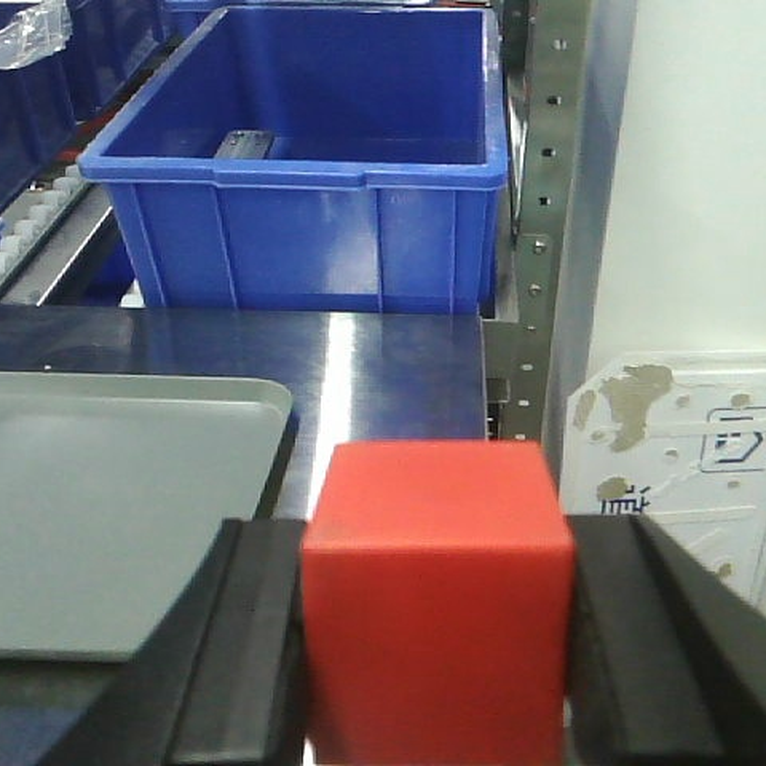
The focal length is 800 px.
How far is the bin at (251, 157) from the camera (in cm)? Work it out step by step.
True size ≈ 34.2 cm
Endpoints: (82, 155), (506, 161)
Apparent size = √((506 - 82)² + (161 - 155)²) = 424 px
Depth = focal length × true size / apparent size = 800 × 34.2 / 424 = 64.5 cm
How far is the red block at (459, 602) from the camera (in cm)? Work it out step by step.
True size ≈ 3.1 cm
Endpoints: (304, 602), (568, 602)
Apparent size = 568 - 304 = 264 px
Depth = focal length × true size / apparent size = 800 × 3.1 / 264 = 9.4 cm
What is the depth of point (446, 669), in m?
0.095
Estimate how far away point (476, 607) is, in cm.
9.2
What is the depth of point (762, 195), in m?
0.864
